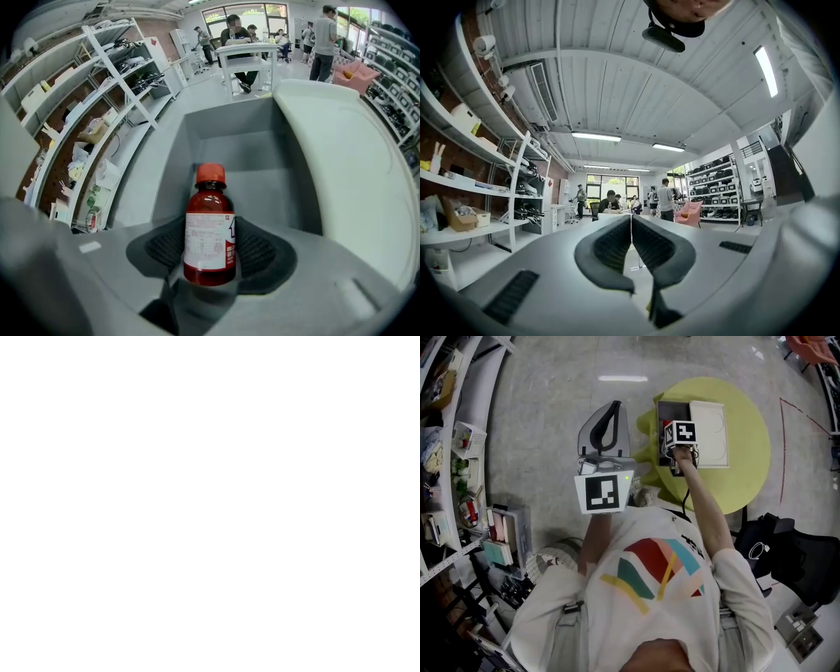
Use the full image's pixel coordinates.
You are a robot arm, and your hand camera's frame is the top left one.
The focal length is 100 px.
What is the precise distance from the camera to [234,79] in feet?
6.08

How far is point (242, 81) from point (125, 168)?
2.20 meters

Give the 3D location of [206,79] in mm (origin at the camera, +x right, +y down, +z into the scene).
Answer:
(-101, -2389, 2329)

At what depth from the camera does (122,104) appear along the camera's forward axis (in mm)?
1406

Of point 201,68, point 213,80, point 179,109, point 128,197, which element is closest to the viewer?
point 128,197

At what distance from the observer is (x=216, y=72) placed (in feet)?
8.27

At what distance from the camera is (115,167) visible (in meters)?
1.10

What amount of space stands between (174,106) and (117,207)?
79.16 inches

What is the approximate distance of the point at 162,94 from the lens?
77.20 inches

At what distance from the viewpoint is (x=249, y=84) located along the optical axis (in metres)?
1.38

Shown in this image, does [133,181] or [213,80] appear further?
[213,80]

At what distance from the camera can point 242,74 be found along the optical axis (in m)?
1.33

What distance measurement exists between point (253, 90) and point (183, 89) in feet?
6.12

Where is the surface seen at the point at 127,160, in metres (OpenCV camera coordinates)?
(-1.122, -0.094, 1.219)

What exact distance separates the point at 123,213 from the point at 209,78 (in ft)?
11.07

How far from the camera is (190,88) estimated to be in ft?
7.38

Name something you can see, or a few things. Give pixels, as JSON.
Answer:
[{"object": "box", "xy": [248, 149]}, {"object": "white lid", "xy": [338, 170]}, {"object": "small bottle", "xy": [209, 226]}]

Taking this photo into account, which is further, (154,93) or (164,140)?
(154,93)
